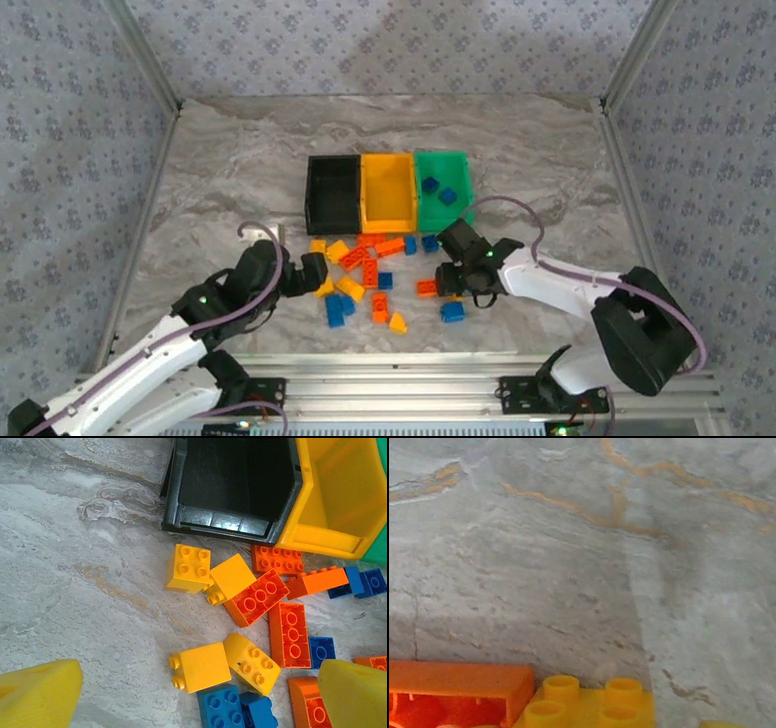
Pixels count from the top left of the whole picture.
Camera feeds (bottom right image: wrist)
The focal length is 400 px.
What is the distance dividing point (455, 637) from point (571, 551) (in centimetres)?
4.1

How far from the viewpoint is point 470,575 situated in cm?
11.0

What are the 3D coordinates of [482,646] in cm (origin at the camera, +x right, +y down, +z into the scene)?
(-2.8, 1.8, 11.2)

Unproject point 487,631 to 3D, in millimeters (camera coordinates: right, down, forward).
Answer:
(-26, 14, 111)

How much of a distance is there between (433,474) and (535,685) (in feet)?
0.209

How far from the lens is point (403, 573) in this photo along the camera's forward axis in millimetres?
113

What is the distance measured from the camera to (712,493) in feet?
0.321

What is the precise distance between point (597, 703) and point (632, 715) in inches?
0.56

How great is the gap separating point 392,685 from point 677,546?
0.257 ft

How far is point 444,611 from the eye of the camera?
11.2cm

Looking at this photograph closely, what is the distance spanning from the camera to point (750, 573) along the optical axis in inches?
3.89

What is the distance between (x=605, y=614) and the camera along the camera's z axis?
10.5cm

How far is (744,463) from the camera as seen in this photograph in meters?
0.096

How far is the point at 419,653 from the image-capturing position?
0.377 feet
